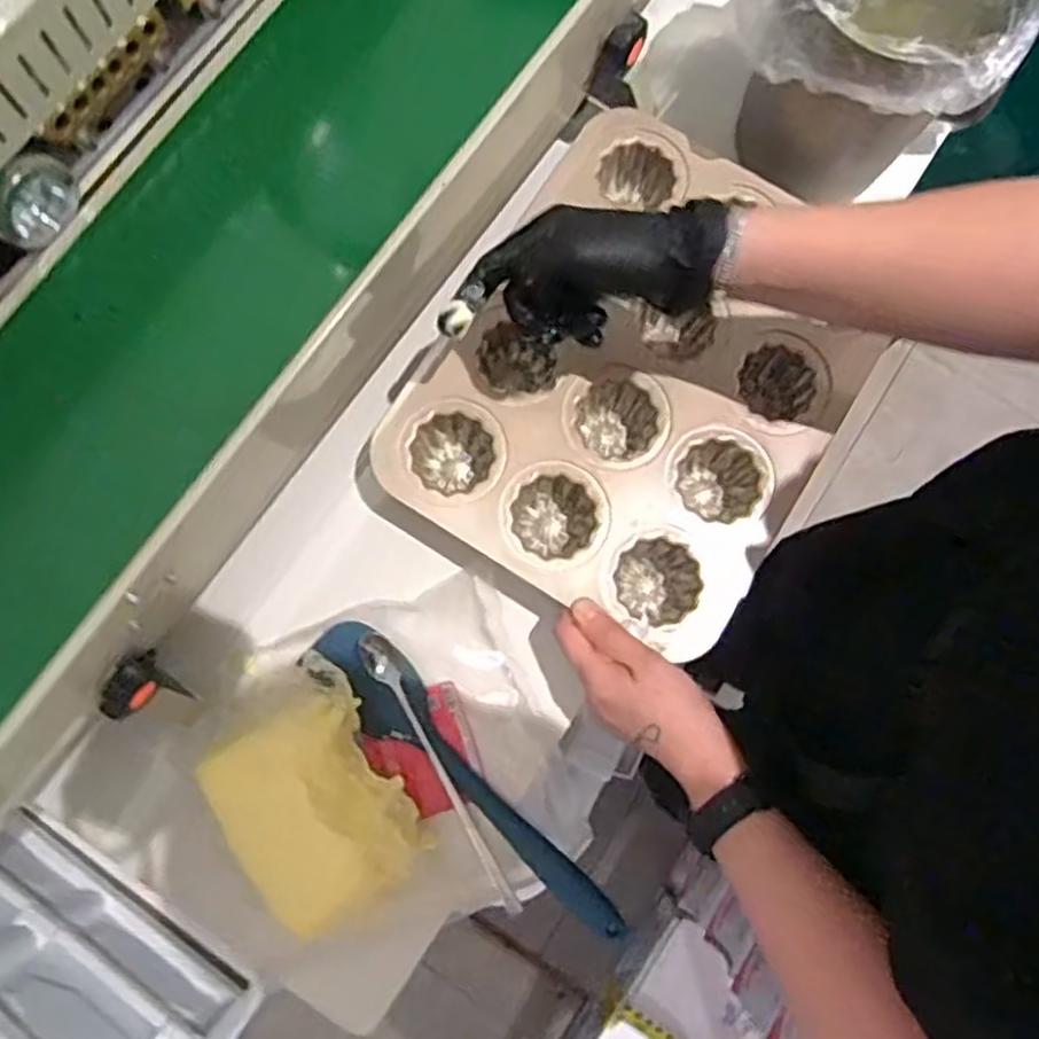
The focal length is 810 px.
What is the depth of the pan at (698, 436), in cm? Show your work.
Edge pixels: (760, 177), (518, 578)
True size parallel to the image plane ≈ 32.1 cm
Apparent size = √((760 − 518)² + (578 − 177)²) = 468 px
Depth = focal length × true size / apparent size = 810 × 32.1 / 468 = 55.6 cm
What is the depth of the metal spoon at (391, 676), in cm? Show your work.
Edge pixels: (369, 636), (508, 912)
True size parallel to the image plane ≈ 20.1 cm
Apparent size = √((508 − 369)² + (912 − 636)²) = 309 px
Depth = focal length × true size / apparent size = 810 × 20.1 / 309 = 52.7 cm
